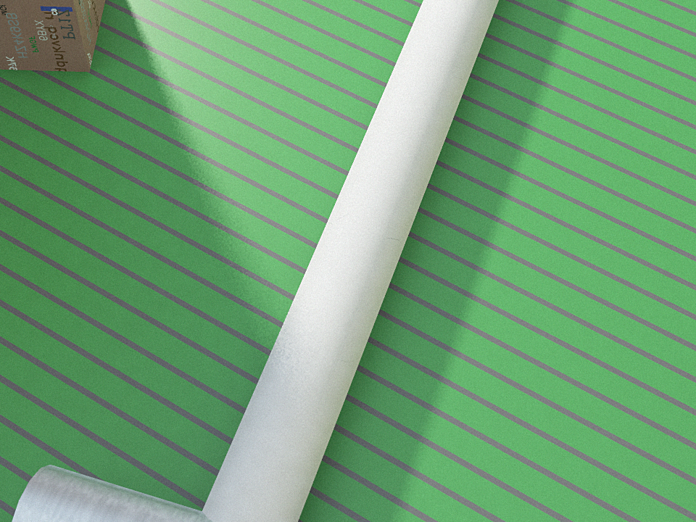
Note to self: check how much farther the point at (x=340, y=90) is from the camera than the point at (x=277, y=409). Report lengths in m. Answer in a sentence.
Taking the point at (x=277, y=409) as the reference, the point at (x=340, y=90) is farther away by 0.105 meters.
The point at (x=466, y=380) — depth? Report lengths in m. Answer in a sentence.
In camera coordinates, the point at (x=466, y=380) has a depth of 0.396 meters.
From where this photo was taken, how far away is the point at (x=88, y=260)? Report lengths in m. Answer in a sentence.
The point at (x=88, y=260) sits 0.423 meters from the camera.
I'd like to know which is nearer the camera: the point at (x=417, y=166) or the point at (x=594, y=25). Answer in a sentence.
Weighing the point at (x=417, y=166) against the point at (x=594, y=25) for camera distance, the nearer is the point at (x=417, y=166).
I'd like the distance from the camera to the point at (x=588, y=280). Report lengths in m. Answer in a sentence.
From where the picture was taken, the point at (x=588, y=280) is about 0.417 meters away.
